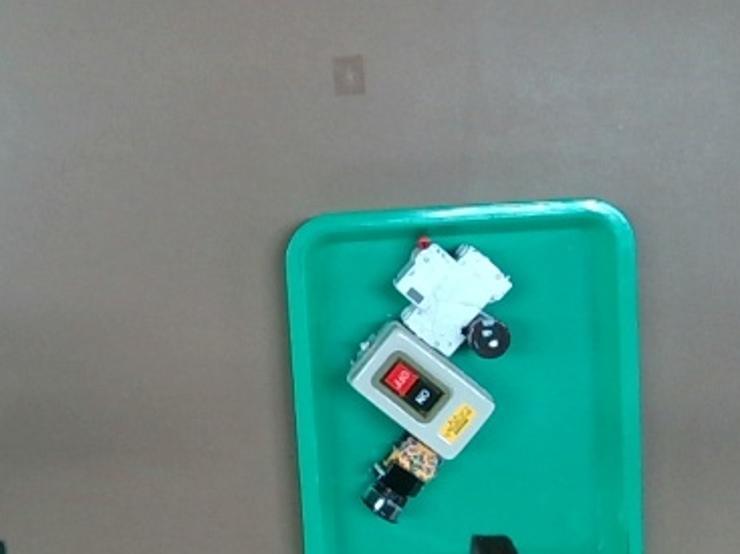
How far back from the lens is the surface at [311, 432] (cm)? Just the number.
59.5
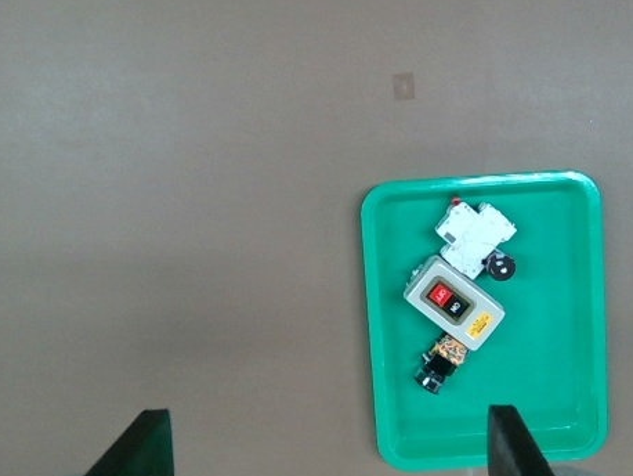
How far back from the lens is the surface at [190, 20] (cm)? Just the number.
59.8
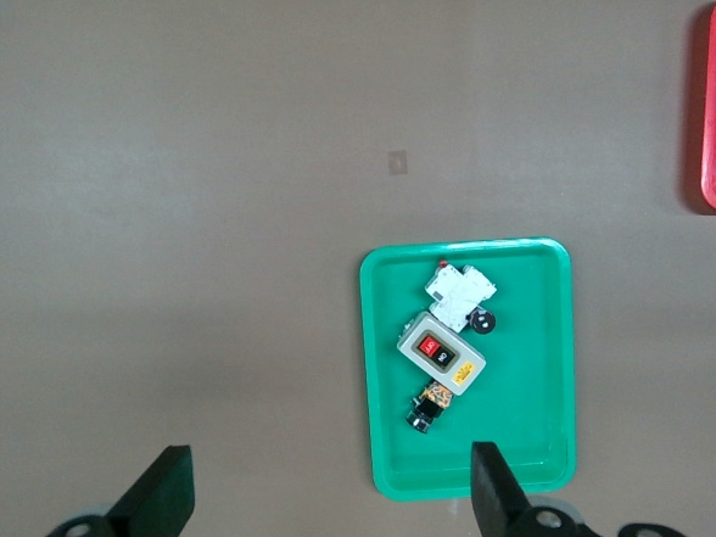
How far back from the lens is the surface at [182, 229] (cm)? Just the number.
61.0
